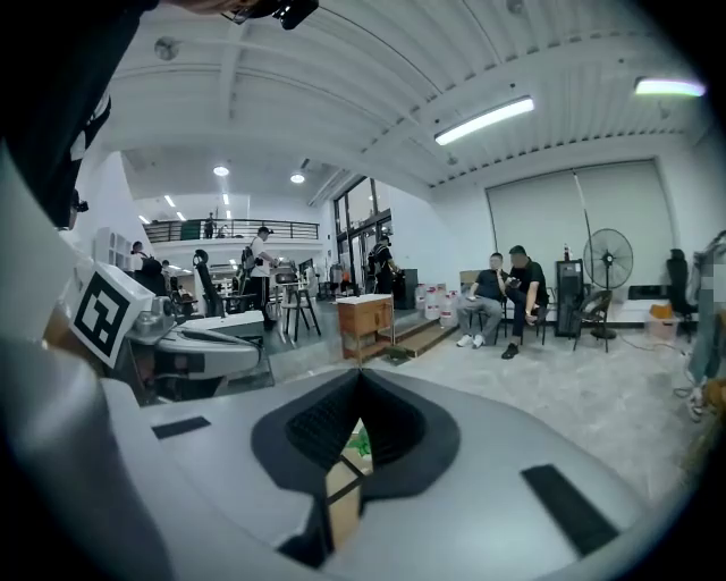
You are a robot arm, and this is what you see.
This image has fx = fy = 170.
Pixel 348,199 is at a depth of 6.38 m.
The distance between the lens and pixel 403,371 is 1.65 m.
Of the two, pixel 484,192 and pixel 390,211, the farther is pixel 390,211.
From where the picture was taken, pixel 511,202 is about 2.34 m away.
